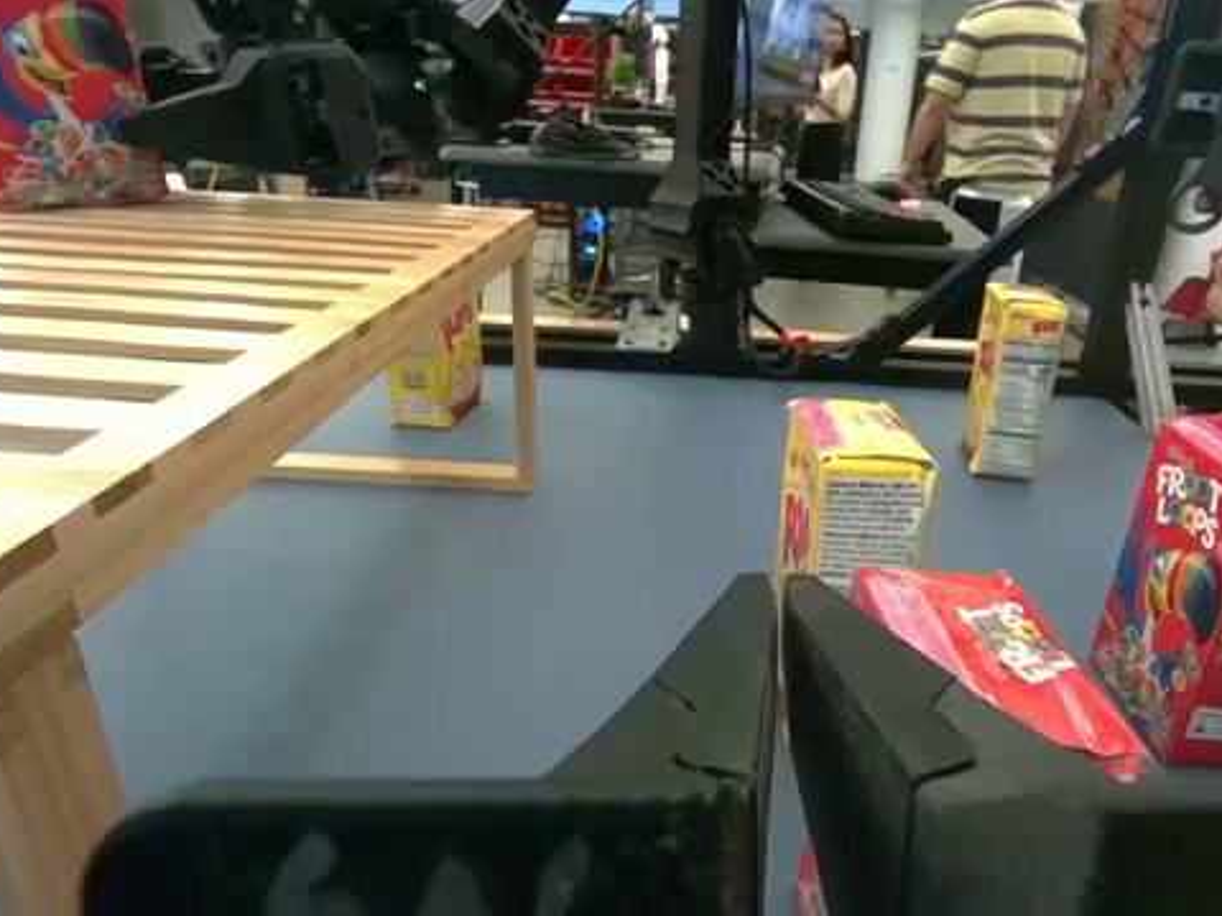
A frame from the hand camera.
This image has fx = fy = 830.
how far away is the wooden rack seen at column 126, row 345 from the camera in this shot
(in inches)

Roughly 7.9 in.

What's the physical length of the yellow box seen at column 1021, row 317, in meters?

Roughly 0.130 m.

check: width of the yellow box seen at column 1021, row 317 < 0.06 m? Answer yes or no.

Yes.

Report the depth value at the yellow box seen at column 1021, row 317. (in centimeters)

Roughly 53.1 cm.

